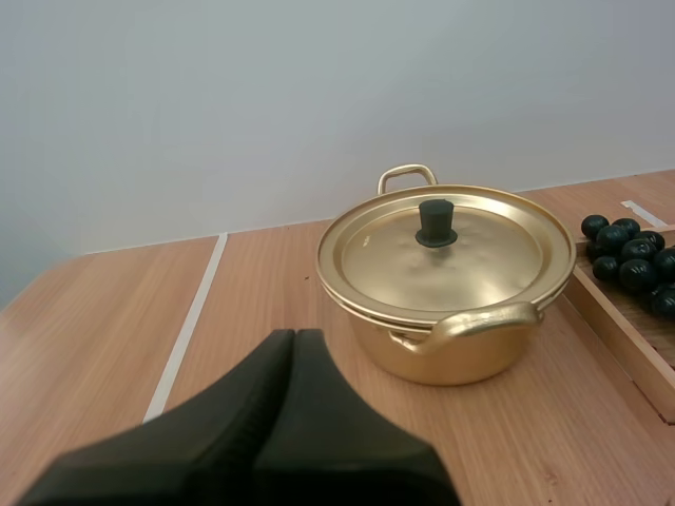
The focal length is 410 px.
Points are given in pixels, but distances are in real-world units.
The direct distance between point <398, 392> and point <127, 259> works out to 37.3 centimetres.
Point <503, 440> has a depth from the camera of 23.3 centimetres.
From the look of it, point <653, 205> is 42.5 centimetres from the camera.
From point <653, 205> to point <503, 440> it is 34.0 centimetres.
Of point <92, 52> and point <127, 259>, nearest the camera position is point <92, 52>.
Seen from the camera, point <526, 64> lies at a depth of 41.7 centimetres.
The distance from the camera to point <398, 392> is 27.1 centimetres.
Measured from the camera, point <170, 257> is 47.4 centimetres away.
